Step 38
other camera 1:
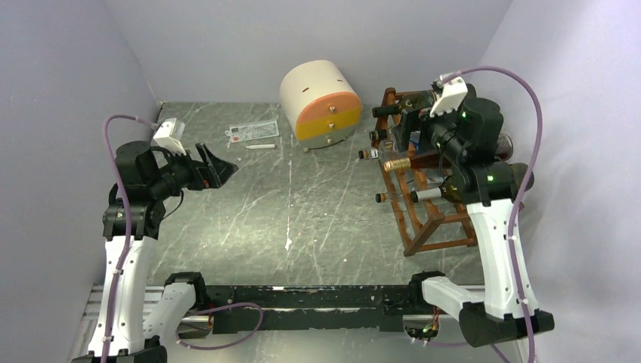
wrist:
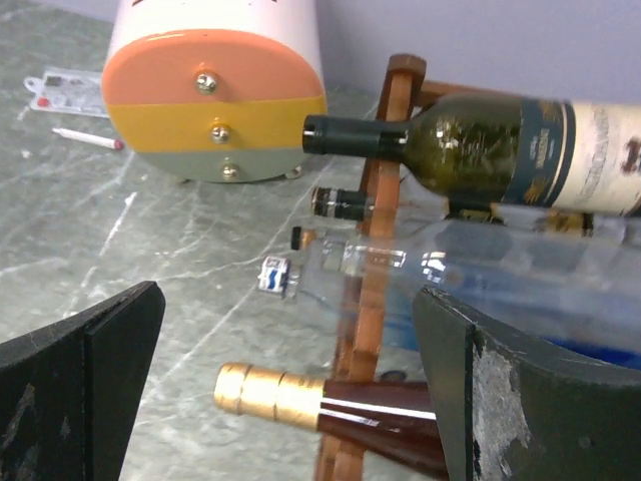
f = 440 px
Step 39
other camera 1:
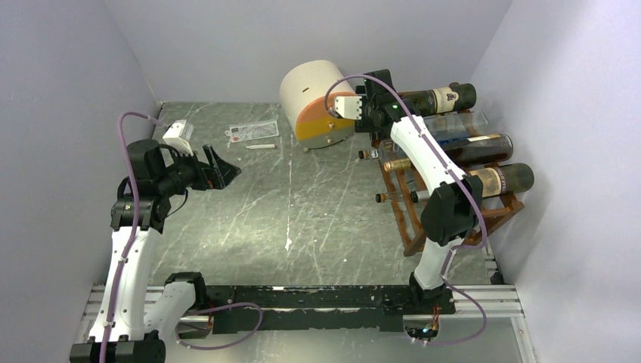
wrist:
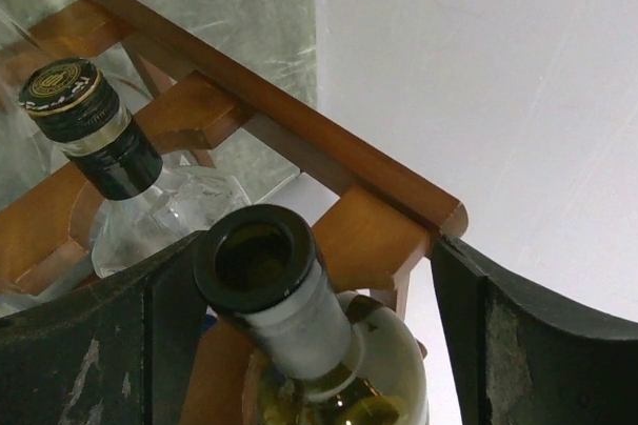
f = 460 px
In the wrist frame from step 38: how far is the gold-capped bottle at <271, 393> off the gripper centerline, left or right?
Maybe 1.2 cm to the left.
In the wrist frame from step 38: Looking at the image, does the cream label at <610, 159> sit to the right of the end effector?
Yes
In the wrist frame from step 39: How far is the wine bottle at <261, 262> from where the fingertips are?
The fingertips are 3.9 cm from the wine bottle at <261, 262>.
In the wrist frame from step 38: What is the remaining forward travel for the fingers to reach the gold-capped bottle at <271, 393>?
Around 0.7 cm to go.
